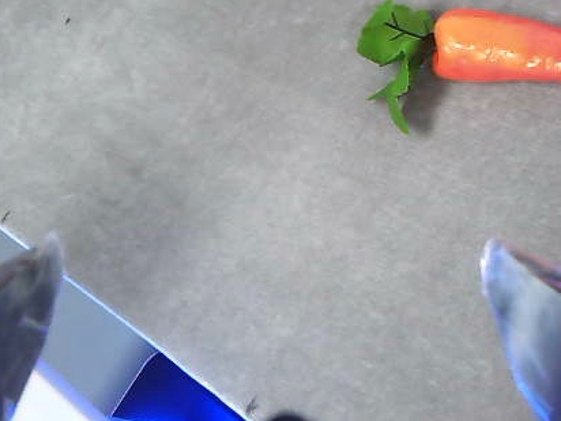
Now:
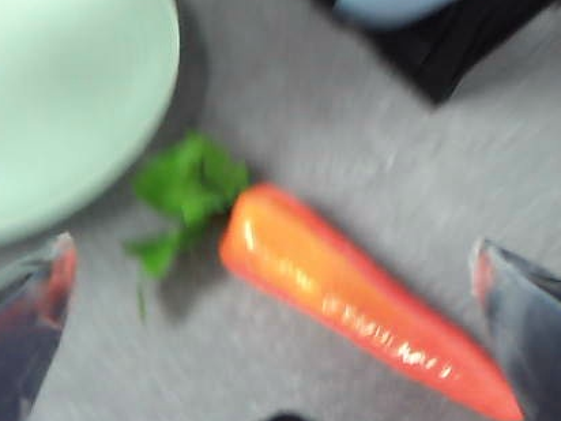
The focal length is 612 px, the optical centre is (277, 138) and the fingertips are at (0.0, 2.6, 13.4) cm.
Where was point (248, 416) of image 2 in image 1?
[509, 165]
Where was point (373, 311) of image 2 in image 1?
out of view
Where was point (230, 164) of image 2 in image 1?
[414, 12]
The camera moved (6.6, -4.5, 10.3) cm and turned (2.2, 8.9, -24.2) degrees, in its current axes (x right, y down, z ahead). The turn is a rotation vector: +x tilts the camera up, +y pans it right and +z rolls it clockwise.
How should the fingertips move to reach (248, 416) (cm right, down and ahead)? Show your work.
Same point in image 1: (509, 165)
Lens distortion: small
Corrected for the turn = (509, 165) rotated by (-2.2, -8.9, 24.2) degrees = (374, 256)
Parallax in y = 256 - 416 = -160 px
Pixels from centre = 256 - 138 = 118 px
Depth = (focal length × move down - pixels from centre × move ahead) / parallax = (612 × (-4.5) - 118 × 10.3) / (-160) = (-2754 - 1215.4) / (-160) = -3969.4 / (-160) = 24.8 cm
Right of the camera = (x - centre x) × depth / focal length = (248 - 277) × 24.8 / 612 = -1.2 cm
Down from the camera = (y - centre y) × depth / focal length = (416 - 138) × 24.8 / 612 = 11.3 cm
From the fingertips = (right, down, depth) - fingertips = (-1.2, 11.3, 24.8) - (0.0, 2.6, 13.4) = (-1.2, 8.7, 11.4) cm
Would the fingertips close on that exact spot? no
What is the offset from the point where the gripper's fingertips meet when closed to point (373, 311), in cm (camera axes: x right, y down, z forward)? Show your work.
Same point in image 1: out of view, so can't triangulate
Estimated depth ≈ 24.1 cm
Right of the camera = (x - centre x) × depth / focal length = (373 - 277) × 24.1 / 612 = 3.8 cm
Down from the camera = (y - centre y) × depth / focal length = (311 - 138) × 24.1 / 612 = 6.8 cm
From the fingertips = (right, down, depth) - fingertips = (3.8, 6.8, 24.1) - (0.0, 2.6, 13.4) = (3.8, 4.2, 10.7) cm
Would the fingertips close on that exact spot? no
